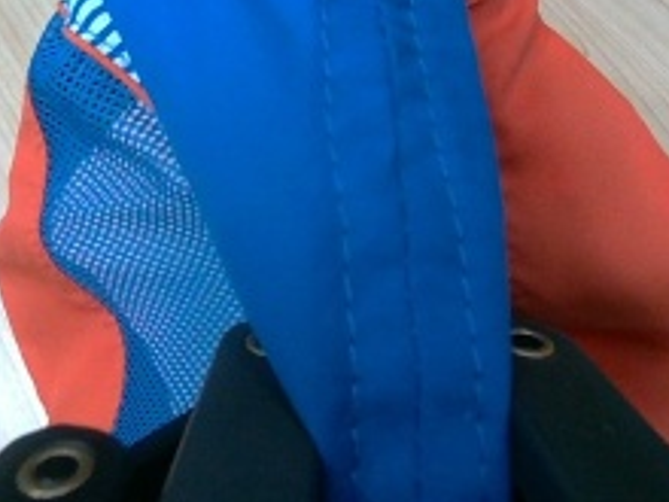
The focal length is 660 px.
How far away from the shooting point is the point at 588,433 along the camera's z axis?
0.066 metres

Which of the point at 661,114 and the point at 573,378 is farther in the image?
the point at 661,114

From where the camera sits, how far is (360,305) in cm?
7.1

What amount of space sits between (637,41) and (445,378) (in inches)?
11.34

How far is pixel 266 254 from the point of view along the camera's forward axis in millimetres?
76

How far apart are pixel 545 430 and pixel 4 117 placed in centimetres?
29.6

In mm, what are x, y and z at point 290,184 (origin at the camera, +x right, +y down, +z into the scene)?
(-5, -8, 75)

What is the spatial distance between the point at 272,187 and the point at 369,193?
0.46 inches

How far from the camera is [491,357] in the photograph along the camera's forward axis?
0.231ft

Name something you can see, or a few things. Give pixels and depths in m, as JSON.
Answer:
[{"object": "cap", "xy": [336, 120], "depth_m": 0.075}]

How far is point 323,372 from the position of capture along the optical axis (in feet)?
0.229

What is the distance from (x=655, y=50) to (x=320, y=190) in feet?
0.934

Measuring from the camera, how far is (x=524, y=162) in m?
0.110

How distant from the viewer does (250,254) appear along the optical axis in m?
0.077

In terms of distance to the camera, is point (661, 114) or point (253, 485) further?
point (661, 114)

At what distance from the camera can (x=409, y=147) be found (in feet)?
0.246

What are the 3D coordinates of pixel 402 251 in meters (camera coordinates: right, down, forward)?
(0.007, 0.000, 0.072)

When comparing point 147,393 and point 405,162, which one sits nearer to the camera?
point 405,162
